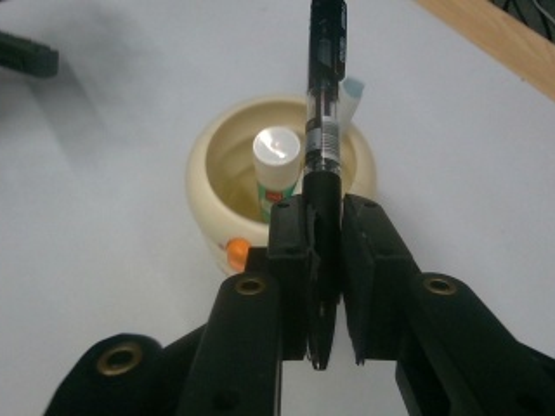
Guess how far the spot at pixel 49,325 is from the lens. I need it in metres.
From where the picture was taken, the spot at pixel 49,325 is about 0.254 m away.
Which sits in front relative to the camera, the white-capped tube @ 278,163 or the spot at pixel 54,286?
Of the white-capped tube @ 278,163 and the spot at pixel 54,286, the lower depth value goes to the white-capped tube @ 278,163.
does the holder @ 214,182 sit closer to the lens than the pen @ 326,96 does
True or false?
false
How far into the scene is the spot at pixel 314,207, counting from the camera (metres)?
In camera coordinates, the spot at pixel 314,207 has a depth of 0.099 m.
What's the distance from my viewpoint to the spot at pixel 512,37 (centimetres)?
From the viewpoint of this photo, the spot at pixel 512,37 is 40.6 cm away.
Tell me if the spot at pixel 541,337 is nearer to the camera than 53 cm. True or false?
true
